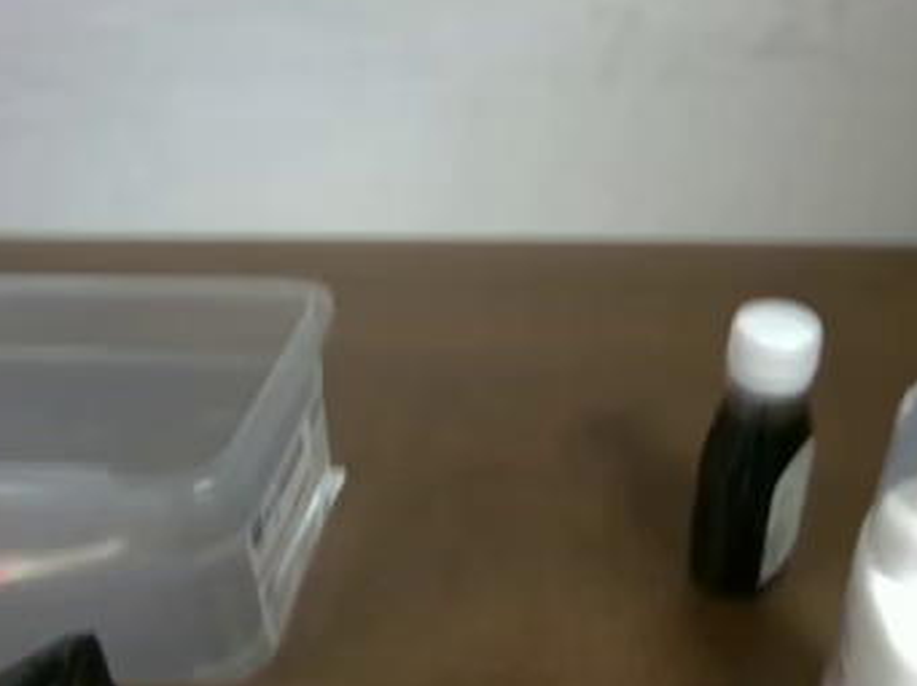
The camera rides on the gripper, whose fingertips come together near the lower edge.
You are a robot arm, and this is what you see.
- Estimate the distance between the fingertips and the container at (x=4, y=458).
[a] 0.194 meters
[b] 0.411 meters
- [b]
